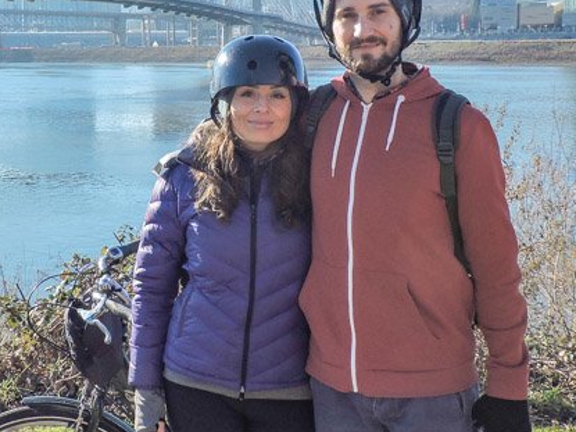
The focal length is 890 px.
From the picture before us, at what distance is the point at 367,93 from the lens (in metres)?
1.87

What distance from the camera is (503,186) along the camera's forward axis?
71.2 inches

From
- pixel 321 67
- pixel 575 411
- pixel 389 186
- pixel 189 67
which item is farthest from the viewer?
pixel 189 67

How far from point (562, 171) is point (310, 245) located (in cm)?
610

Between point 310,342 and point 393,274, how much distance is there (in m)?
0.26

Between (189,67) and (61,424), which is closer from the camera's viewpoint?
(61,424)

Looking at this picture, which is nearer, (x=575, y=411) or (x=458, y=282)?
(x=458, y=282)

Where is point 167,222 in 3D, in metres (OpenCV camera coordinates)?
(-0.26, 0.01, 1.93)

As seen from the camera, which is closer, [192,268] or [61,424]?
[192,268]

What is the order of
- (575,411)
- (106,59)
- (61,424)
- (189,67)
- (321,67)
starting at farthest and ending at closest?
1. (106,59)
2. (189,67)
3. (321,67)
4. (575,411)
5. (61,424)

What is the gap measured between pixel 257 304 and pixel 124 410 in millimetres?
1805

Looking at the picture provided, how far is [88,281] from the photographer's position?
396cm

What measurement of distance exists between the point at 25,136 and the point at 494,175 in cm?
2333

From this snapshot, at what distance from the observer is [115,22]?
6235 centimetres

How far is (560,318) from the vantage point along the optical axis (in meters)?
5.60

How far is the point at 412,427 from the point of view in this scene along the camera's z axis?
181 centimetres

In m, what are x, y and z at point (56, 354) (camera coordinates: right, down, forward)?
(-1.02, 0.61, 3.93)

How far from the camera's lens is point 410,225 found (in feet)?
5.75

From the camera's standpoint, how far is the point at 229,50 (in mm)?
1991

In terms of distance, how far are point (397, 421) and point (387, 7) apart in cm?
83

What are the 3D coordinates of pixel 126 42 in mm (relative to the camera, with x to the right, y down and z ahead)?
(-14116, -15204, 76370)

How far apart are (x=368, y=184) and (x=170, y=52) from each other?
70.8 meters

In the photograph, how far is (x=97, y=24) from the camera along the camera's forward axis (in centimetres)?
7228
